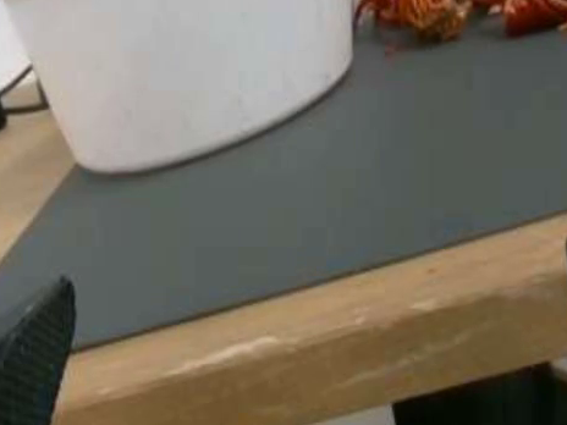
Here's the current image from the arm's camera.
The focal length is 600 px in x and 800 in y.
Between the spot at pixel column 541, row 12 and the spot at pixel column 38, row 260, which is at greater depth? -> Ranking the spot at pixel column 541, row 12 and the spot at pixel column 38, row 260 by depth, the farther comes out as the spot at pixel column 541, row 12.
Would you say the spot at pixel column 9, row 236 is behind the spot at pixel column 274, row 352, depth-wise, from the camera's view? -> yes
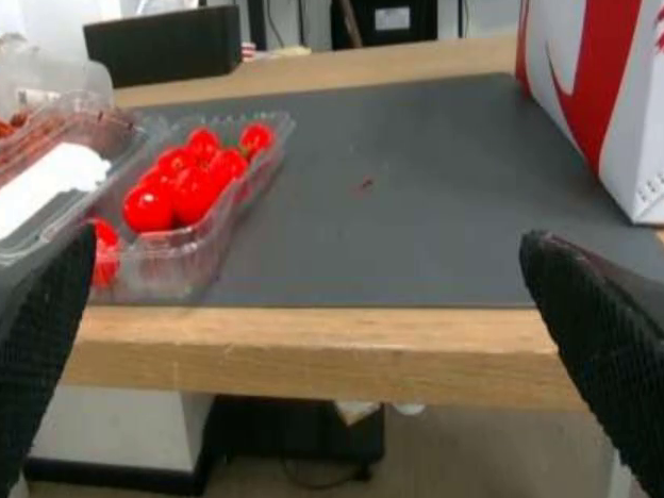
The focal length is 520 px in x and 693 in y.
Between the spot at pixel column 495, row 289 and the spot at pixel column 244, row 470, which is at greater depth? -> Ranking the spot at pixel column 495, row 289 and the spot at pixel column 244, row 470 by depth, the farther comes out as the spot at pixel column 244, row 470.
Would you say the spot at pixel column 504, row 266 is behind the spot at pixel column 226, row 492, depth-wise, from the camera's view? -> no
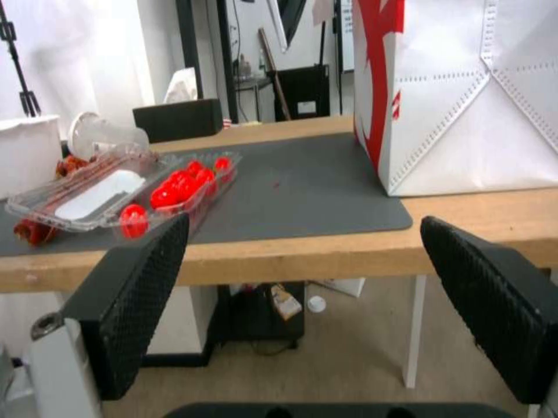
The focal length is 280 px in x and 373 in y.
Between the spot at pixel column 264, row 107 and the spot at pixel column 276, row 255, which is at greater depth? -> Ranking the spot at pixel column 264, row 107 and the spot at pixel column 276, row 255 by depth, the farther comes out as the spot at pixel column 264, row 107.
Would you say the spot at pixel column 470, row 178 is behind the spot at pixel column 99, row 31, depth-wise, from the camera's view? -> no
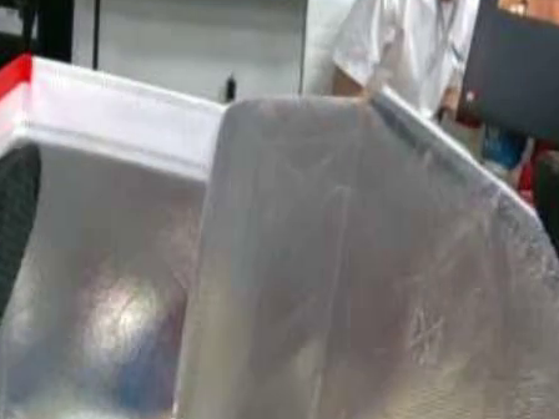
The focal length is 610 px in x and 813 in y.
Between the spot at pixel column 205, row 48 and the spot at pixel column 495, row 45, which is at greater depth? -> Ranking the spot at pixel column 205, row 48 and the spot at pixel column 495, row 45 by depth, the farther comes out as the spot at pixel column 205, row 48.
Would you say the spot at pixel column 100, row 21 is behind the spot at pixel column 473, row 76, depth-wise, from the camera's view? -> yes
